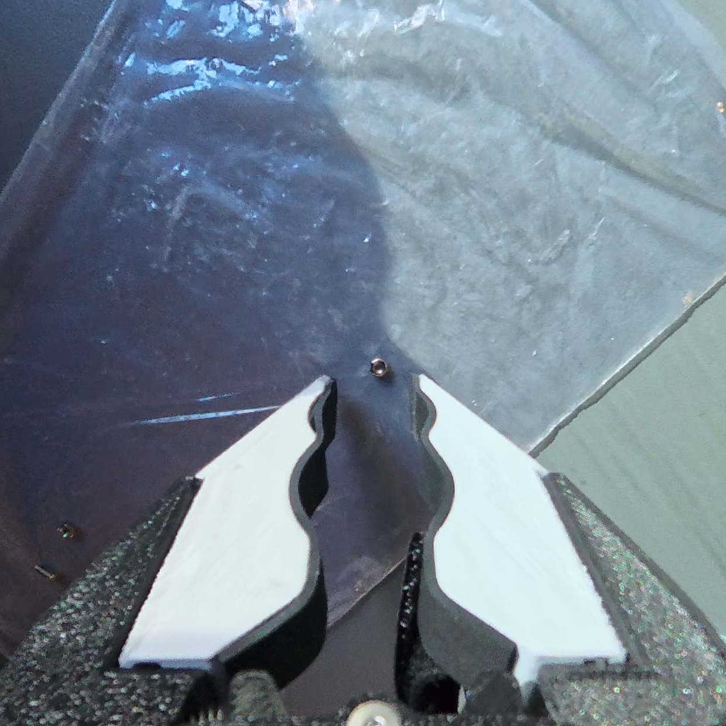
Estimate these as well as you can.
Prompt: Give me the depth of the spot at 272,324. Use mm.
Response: 158 millimeters

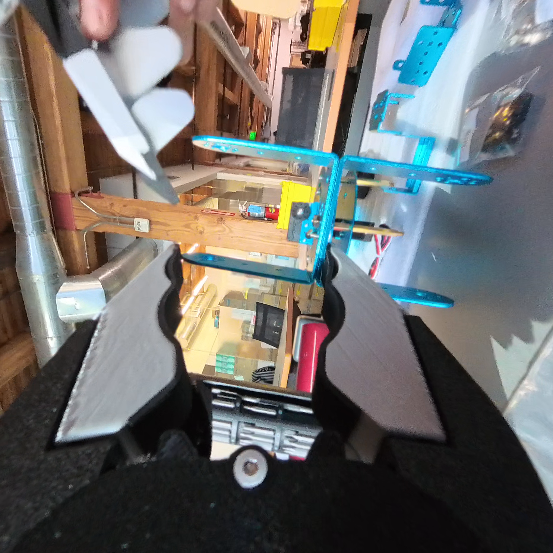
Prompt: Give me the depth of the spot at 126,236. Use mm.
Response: 4108 millimeters

